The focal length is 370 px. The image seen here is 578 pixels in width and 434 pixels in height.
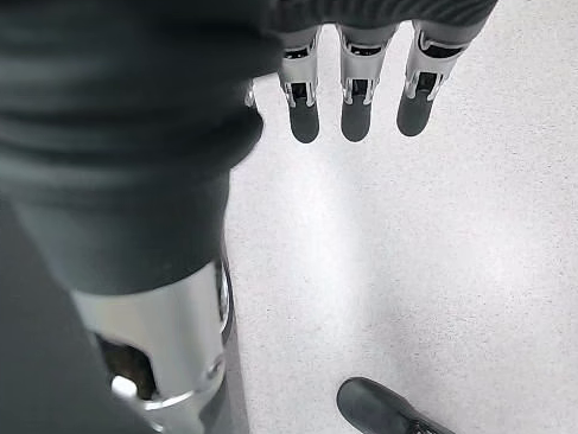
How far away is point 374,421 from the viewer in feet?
1.546

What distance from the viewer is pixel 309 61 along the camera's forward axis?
0.489ft

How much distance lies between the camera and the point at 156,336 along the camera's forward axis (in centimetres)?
7.2

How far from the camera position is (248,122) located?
0.208 feet

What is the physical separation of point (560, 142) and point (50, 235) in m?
0.694

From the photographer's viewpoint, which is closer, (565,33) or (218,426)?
(218,426)

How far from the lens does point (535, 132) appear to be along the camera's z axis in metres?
0.576

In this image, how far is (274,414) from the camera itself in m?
0.535

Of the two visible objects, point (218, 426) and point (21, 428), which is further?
point (218, 426)

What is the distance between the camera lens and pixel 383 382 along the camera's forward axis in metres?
0.523

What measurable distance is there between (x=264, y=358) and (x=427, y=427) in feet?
0.788

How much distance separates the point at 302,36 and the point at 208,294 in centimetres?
9.0

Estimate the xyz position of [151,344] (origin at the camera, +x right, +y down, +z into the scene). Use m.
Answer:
(-0.026, 0.025, 0.073)

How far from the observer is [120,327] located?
0.069m

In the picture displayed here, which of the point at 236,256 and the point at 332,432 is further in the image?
the point at 236,256

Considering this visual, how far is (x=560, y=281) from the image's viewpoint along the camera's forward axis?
52.1 cm

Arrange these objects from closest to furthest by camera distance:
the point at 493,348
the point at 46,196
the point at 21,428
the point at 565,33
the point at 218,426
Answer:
the point at 46,196 → the point at 21,428 → the point at 218,426 → the point at 493,348 → the point at 565,33

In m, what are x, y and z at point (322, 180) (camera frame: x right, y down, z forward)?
(0.055, -0.059, 0.612)

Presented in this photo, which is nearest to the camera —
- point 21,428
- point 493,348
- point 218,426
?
point 21,428

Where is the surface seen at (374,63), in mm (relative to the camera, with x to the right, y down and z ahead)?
(34, -61, 150)

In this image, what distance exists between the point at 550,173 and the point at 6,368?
670 mm

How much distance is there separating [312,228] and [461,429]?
0.351 metres

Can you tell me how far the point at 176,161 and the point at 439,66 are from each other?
119mm
